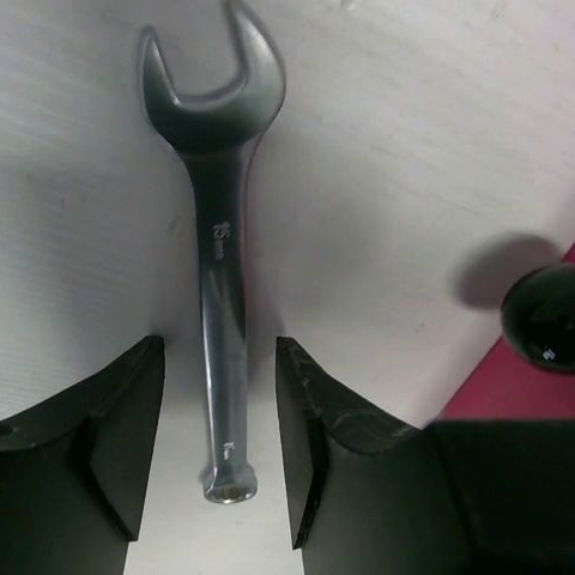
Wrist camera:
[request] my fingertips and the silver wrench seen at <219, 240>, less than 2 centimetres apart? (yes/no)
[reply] No.
